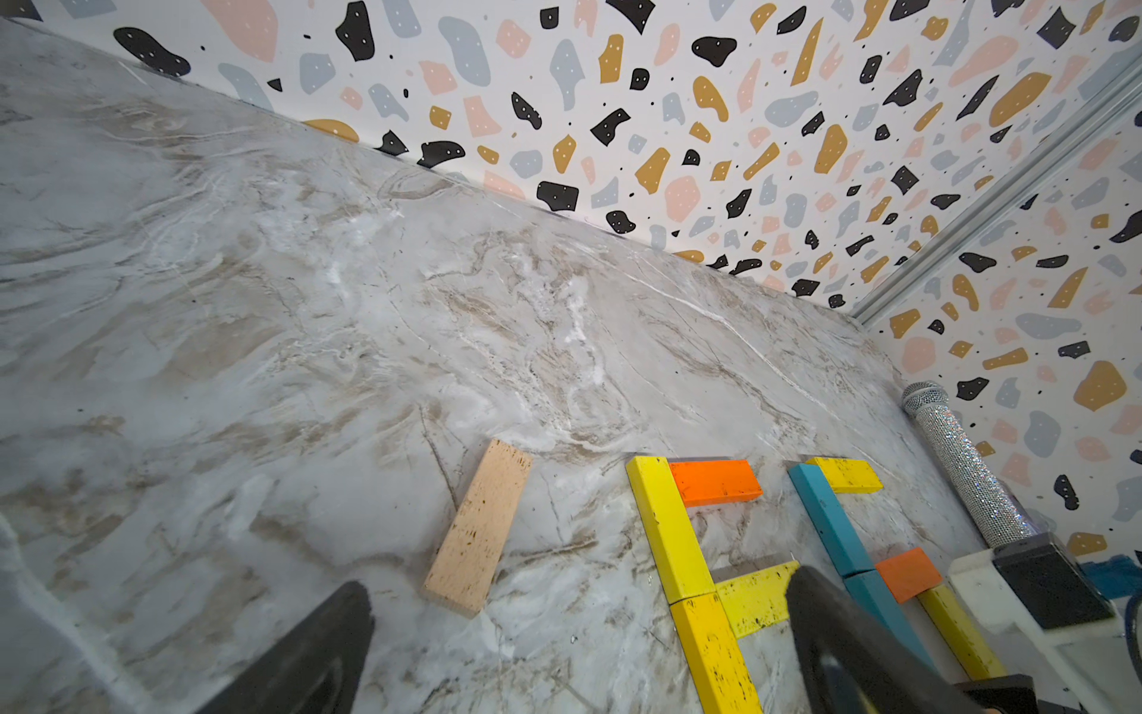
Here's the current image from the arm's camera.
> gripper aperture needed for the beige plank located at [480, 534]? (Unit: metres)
0.030m.
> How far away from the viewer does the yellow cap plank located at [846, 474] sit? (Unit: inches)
15.5in.
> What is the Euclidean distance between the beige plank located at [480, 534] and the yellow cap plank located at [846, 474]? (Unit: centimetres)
36.9cm.
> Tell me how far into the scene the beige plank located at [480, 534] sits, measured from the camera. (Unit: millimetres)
211mm.
